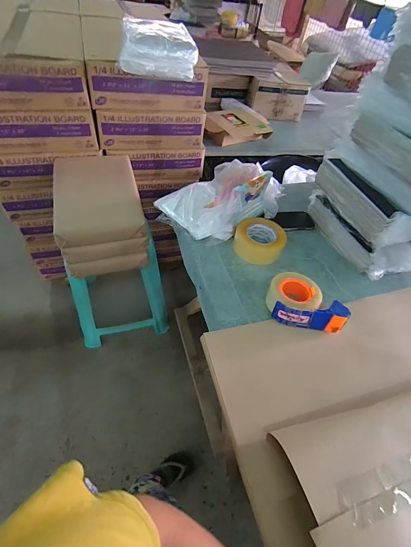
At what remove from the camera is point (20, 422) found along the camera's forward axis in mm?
1190

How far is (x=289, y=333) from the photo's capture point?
605mm

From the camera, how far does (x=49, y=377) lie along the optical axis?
1.302 metres

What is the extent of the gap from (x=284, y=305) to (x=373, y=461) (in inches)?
10.89

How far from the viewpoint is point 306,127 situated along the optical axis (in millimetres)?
1655

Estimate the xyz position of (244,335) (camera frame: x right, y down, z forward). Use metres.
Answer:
(0.088, 0.141, 0.618)

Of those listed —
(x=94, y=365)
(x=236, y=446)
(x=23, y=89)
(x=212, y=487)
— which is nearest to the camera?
(x=236, y=446)

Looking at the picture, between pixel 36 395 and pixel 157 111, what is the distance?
52.86 inches

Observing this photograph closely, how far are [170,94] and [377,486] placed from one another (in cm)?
118.2

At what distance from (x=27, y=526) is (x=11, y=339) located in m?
1.613

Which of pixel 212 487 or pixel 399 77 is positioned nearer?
pixel 399 77

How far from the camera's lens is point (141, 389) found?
1.313m

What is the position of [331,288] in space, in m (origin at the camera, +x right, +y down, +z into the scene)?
(0.317, 0.039, 0.685)

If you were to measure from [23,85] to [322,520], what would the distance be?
49.84 inches

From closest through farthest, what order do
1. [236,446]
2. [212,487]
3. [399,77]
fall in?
[236,446]
[399,77]
[212,487]

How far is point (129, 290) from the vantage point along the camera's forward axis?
51.20 inches

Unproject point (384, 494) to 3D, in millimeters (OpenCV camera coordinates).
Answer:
(240, 296, 363)

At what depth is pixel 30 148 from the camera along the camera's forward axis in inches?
38.83

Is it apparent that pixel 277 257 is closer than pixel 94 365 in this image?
Yes

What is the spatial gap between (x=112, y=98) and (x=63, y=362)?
1183mm

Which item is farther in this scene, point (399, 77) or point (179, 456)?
point (179, 456)

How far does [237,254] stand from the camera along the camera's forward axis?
0.724 metres

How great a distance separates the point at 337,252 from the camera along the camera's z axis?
2.504 feet
